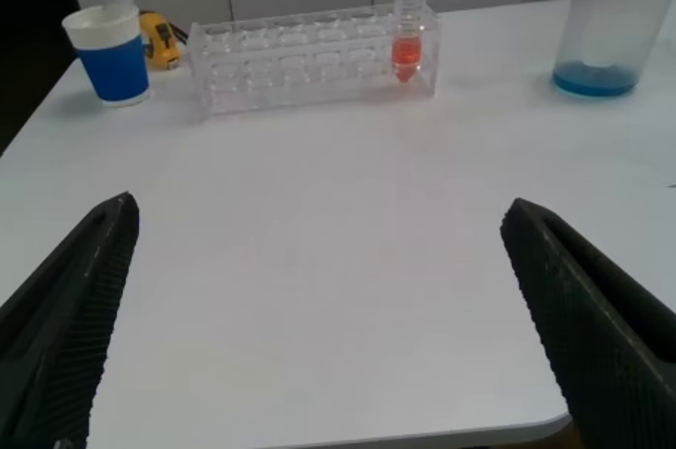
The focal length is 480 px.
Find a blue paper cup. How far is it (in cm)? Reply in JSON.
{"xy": [101, 28], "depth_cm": 46.9}
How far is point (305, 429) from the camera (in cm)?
23.1
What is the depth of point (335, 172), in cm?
39.4
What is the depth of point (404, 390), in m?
0.24
